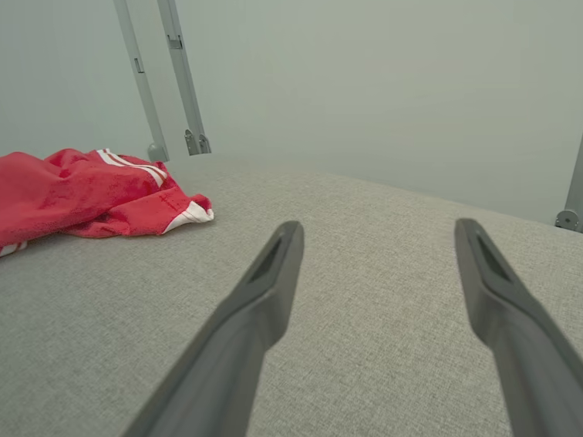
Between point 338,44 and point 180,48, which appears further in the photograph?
point 180,48

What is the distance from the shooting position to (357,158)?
0.837 meters

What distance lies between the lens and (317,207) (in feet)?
1.351

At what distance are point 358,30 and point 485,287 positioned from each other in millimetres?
727

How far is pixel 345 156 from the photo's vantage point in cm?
85.7

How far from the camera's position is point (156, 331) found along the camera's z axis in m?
0.287

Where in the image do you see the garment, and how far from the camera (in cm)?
(17, 211), 41.3 cm

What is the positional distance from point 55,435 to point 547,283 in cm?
33.3

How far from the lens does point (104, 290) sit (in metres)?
0.338

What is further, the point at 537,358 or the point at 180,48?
the point at 180,48

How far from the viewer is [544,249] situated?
0.991 ft

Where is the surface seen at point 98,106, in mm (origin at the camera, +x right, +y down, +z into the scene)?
(-444, -262, 956)

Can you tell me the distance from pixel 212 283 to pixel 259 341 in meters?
0.249

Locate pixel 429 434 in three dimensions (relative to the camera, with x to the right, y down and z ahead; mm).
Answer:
(69, 110, 185)

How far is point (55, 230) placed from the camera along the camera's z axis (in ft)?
1.355

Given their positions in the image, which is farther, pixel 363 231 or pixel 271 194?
pixel 271 194

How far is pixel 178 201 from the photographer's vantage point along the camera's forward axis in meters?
0.398

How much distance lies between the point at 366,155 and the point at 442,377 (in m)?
0.654
